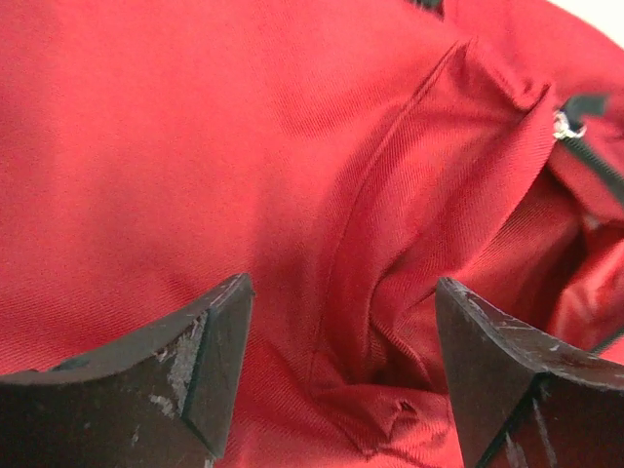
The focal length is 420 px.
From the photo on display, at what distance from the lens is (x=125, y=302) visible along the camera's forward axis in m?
0.167

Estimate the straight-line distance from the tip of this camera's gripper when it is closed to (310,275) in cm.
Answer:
3.8

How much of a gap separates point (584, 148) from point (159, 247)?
0.181 metres

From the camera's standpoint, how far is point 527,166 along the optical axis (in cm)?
15.8

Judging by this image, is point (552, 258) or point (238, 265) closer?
point (238, 265)

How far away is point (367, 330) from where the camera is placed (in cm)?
17.6

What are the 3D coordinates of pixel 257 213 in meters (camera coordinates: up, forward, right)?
(0.009, 0.177, -0.022)

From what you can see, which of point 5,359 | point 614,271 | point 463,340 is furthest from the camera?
point 614,271

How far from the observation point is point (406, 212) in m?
0.173

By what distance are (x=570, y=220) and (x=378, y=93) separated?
0.124 meters

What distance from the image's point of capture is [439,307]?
137 mm

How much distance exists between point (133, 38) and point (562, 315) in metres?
0.227

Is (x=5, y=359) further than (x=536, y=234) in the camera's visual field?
No

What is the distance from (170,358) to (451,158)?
135mm

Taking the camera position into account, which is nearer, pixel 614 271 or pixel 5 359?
pixel 5 359

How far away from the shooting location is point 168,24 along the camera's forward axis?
16.3cm

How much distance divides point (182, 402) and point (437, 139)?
136 millimetres

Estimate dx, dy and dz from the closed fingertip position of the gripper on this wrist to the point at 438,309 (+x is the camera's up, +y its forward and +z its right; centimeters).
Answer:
(-0.6, -0.9, 3.3)

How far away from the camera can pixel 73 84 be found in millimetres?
161

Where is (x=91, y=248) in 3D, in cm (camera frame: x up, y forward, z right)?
(-0.5, 16.4, -8.3)

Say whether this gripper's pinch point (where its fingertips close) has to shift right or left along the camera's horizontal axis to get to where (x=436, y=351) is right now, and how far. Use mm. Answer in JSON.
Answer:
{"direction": "right", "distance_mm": 45}

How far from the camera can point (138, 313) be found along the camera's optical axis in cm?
16.8

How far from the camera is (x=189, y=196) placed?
17.0cm

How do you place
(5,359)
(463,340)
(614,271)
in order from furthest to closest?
1. (614,271)
2. (5,359)
3. (463,340)

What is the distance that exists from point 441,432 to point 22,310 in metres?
0.158

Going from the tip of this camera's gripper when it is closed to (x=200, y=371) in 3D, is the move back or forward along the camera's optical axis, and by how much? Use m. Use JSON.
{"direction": "back", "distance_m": 0.047}

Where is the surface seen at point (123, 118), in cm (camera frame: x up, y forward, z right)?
(4.4, 16.4, -7.1)
